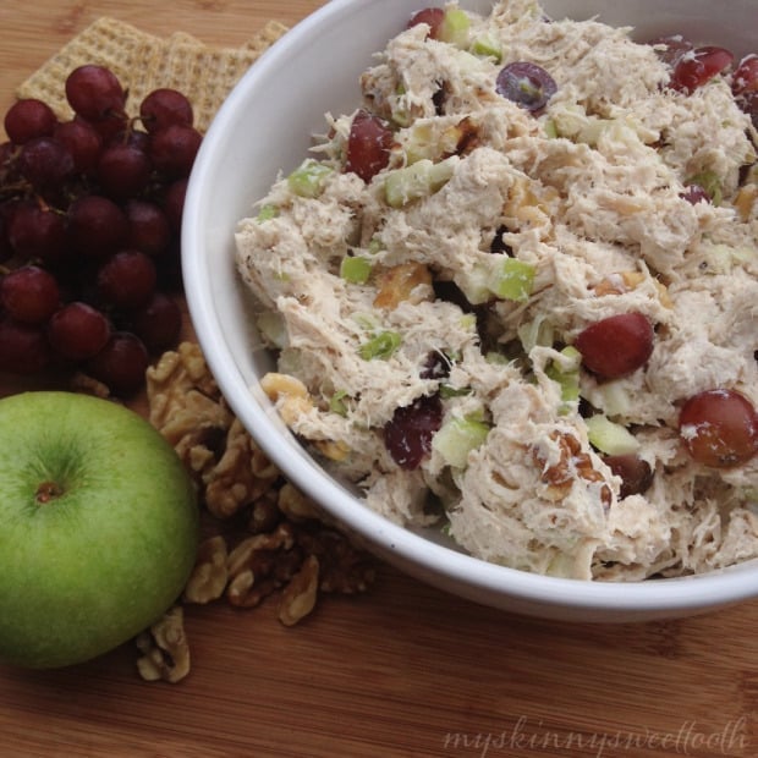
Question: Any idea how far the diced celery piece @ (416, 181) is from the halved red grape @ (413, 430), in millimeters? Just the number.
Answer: 80

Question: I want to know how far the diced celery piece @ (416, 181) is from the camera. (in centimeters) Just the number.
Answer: 48.2

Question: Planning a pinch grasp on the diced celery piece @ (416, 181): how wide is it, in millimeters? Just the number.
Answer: 10

